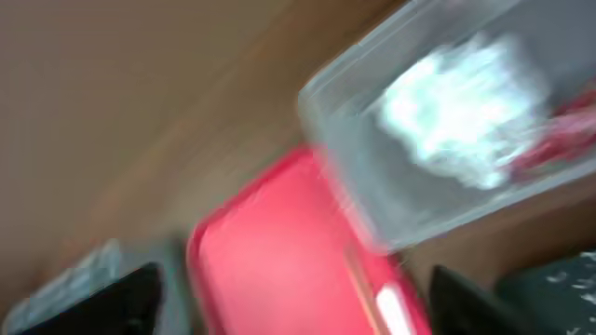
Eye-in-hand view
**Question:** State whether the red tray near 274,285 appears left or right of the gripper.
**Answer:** left

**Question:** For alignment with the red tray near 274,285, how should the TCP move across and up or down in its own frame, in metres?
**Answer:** left: 0.031 m, down: 0.260 m

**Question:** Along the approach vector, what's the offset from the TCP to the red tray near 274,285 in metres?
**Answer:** 0.248 m

